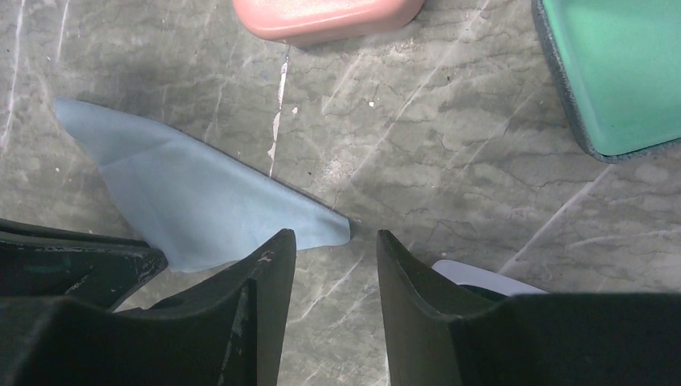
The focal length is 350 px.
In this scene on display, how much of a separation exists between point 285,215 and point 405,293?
0.11m

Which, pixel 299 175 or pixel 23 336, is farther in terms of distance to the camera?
pixel 299 175

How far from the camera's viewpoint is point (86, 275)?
171mm

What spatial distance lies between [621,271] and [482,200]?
6.2 cm

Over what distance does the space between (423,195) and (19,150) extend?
0.26 metres

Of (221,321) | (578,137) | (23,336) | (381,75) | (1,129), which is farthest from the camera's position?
(1,129)

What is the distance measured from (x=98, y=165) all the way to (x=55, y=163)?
0.147 feet

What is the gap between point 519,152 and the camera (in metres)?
0.14

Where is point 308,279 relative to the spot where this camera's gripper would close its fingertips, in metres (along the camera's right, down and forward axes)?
(-0.015, 0.028, 0.038)

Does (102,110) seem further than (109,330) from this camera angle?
Yes

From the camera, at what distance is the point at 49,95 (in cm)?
20.7

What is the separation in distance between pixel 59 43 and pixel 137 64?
0.181 feet

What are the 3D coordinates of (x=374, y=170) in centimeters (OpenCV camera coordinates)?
(1.3, -0.9, 15.9)

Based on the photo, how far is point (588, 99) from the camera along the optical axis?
0.11 metres

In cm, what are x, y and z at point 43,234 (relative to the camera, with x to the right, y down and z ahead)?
(-14.5, 2.1, 16.5)

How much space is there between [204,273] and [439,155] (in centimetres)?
15.3

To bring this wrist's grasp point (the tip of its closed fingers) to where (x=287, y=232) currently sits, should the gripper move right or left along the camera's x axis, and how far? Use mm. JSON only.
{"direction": "left", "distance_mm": 18}

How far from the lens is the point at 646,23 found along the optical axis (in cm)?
11.4

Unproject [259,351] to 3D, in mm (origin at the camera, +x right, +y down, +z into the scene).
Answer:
(-22, 41, 89)

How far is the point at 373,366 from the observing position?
190mm

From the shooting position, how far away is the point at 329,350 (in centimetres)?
19.6

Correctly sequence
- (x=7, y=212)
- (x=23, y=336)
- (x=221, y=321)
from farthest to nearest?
(x=7, y=212) → (x=221, y=321) → (x=23, y=336)

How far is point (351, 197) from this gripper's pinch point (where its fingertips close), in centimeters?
2.5

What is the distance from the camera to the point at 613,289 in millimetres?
143

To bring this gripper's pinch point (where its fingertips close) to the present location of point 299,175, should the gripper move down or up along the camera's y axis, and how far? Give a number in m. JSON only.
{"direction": "up", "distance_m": 0.026}

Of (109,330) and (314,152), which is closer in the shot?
(109,330)

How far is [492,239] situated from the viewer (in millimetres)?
152
